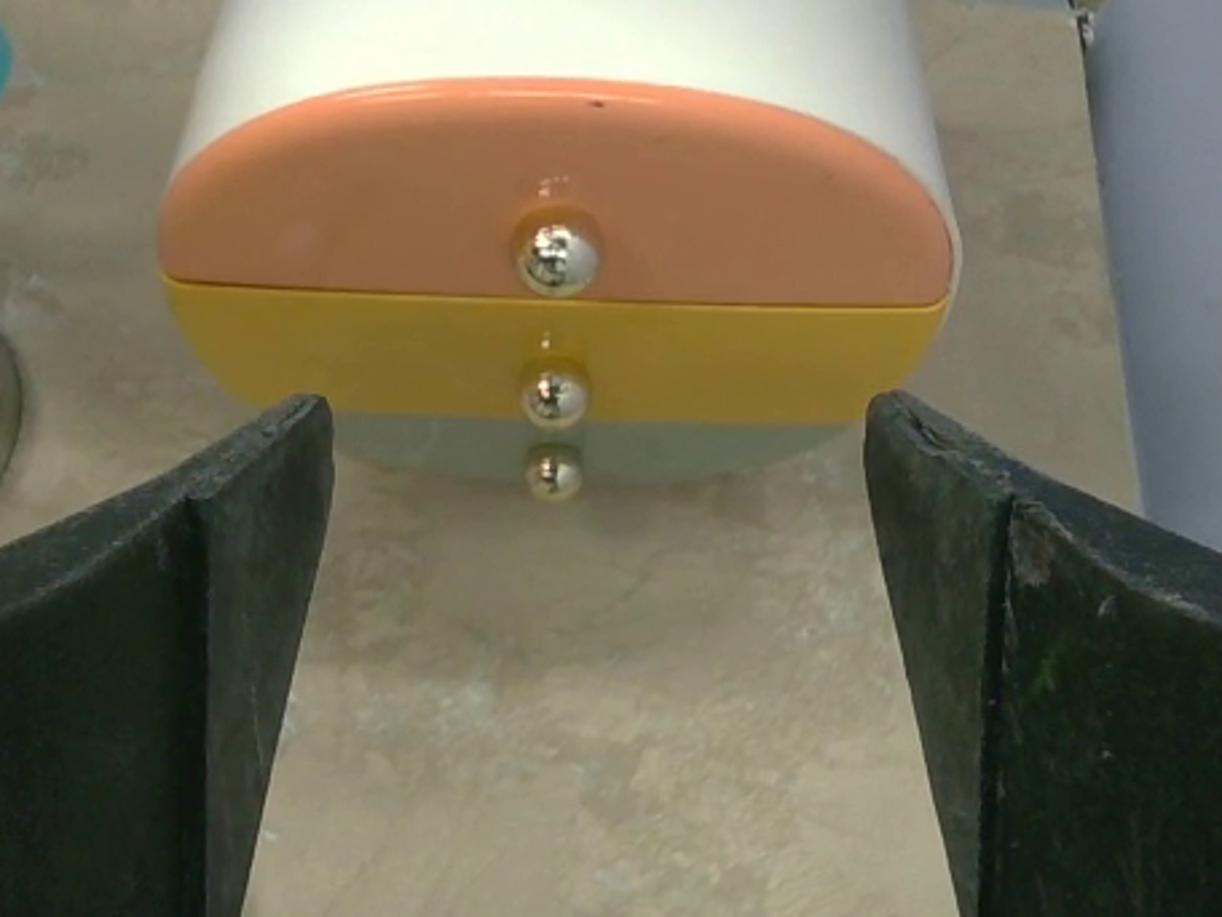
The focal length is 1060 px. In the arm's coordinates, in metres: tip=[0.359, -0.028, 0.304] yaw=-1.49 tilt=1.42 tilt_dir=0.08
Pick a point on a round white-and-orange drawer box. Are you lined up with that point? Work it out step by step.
Round white-and-orange drawer box: pixel (561, 108)
Spot straight below the gripper: (569, 729)
Gap right in the picture ≈ -0.006 m
Gap up in the picture ≈ 0.088 m
Picture right, in the arm's axes = (cos(yaw), sin(yaw)) = (cos(-1.49), sin(-1.49)) = (0.081, -0.997)
Picture up, in the arm's axes = (-sin(yaw), cos(yaw)) = (0.997, 0.081)
Move = gap right * picture right + gap up * picture up = -0.006 * (0.081, -0.997) + 0.088 * (0.997, 0.081) = (0.087, 0.013) m
Goal = tip + move = (0.359, -0.028) + (0.087, 0.013) = (0.446, -0.015) m
Distance to move = sqrt(0.087^2 + 0.013^2) = 0.088 m
Lined up (within 0.02 m)? 0.088 >= 0.02, so no
